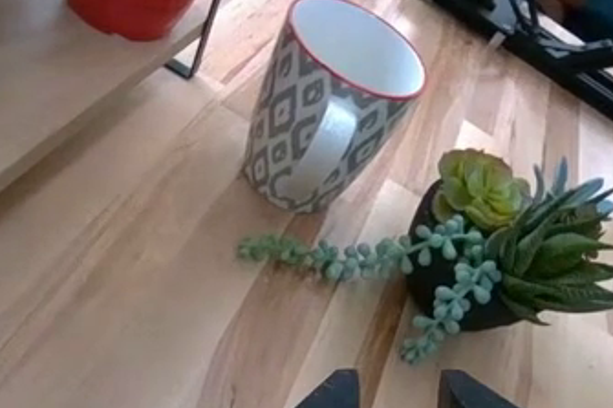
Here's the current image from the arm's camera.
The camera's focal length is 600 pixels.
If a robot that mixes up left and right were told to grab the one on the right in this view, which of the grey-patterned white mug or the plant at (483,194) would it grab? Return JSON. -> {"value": "the grey-patterned white mug"}
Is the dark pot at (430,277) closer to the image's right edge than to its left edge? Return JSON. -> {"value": "yes"}
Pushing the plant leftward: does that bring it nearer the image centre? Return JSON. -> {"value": "yes"}
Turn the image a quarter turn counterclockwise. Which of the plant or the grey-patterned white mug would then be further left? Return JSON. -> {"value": "the grey-patterned white mug"}
